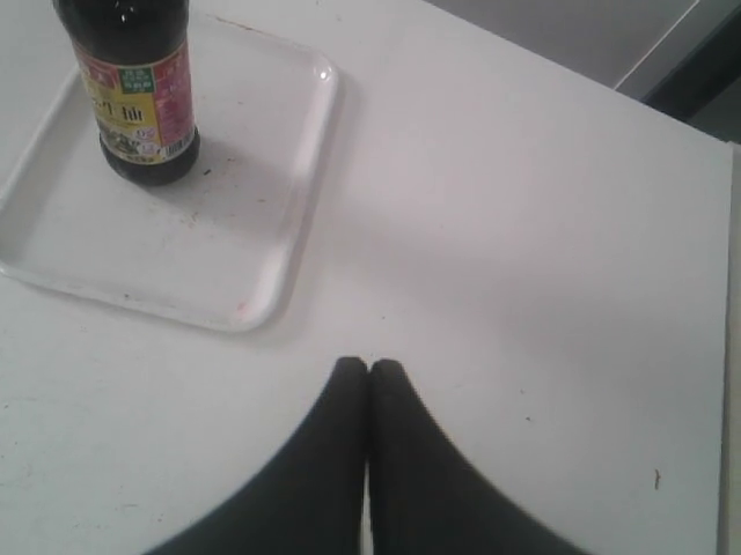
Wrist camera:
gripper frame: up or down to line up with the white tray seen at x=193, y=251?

Down.

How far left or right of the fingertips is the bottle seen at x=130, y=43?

Left by 12.0 centimetres.

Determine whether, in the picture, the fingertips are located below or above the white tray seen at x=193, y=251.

Below.

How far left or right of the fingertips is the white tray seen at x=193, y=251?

Left by 12.4 centimetres.

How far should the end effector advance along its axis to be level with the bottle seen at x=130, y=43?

21.6 centimetres.

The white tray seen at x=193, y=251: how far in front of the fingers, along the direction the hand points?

29.2 centimetres.

